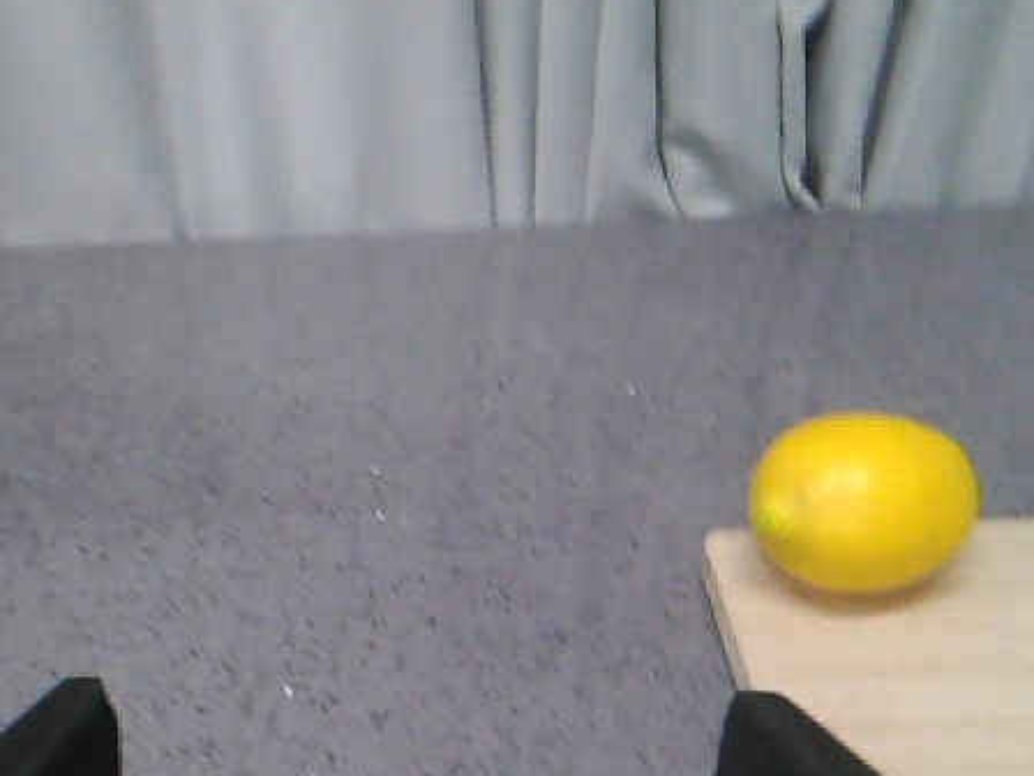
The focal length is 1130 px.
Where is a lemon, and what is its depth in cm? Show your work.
Position in the image: (864, 500)
Edge pixels: (751, 503), (979, 503)
Size in pixels = 979 - 751 = 228 px
True size ≈ 7.6 cm
Distance = focal length · true size / size in pixels = 1130 · 7.6 / 228 = 37.7 cm
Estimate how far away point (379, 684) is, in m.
0.422
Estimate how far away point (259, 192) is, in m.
0.723
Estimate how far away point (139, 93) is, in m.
0.684
